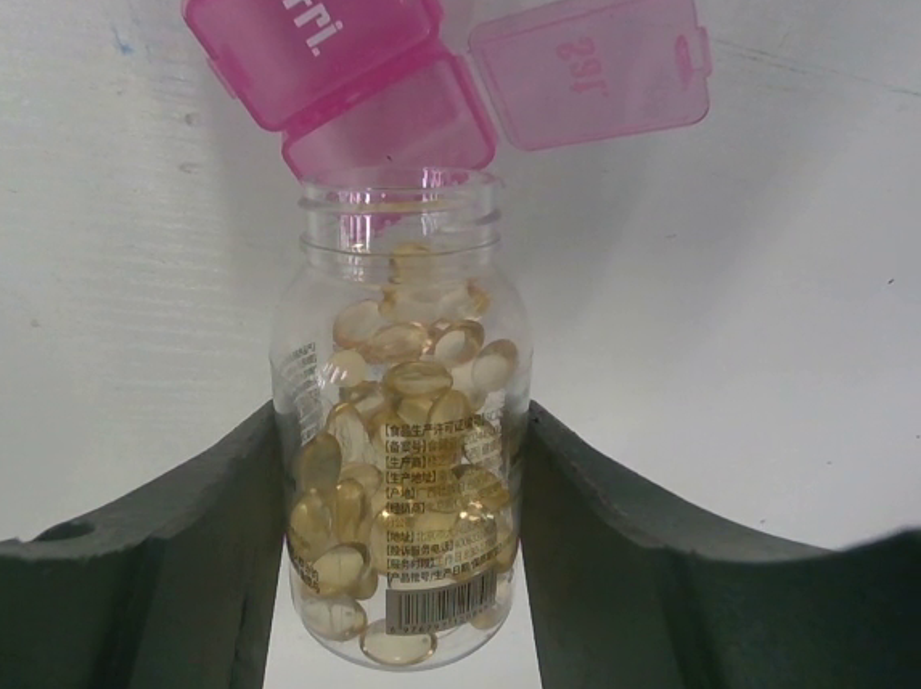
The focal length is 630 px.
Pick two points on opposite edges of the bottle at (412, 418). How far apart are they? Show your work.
Real span ≈ 4.9 cm
Edges: (277, 418), (526, 418)
Span in pixels = 526 - 277 = 249 px
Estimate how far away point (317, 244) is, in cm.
11.4
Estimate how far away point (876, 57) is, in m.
0.150
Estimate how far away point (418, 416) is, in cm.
10.8
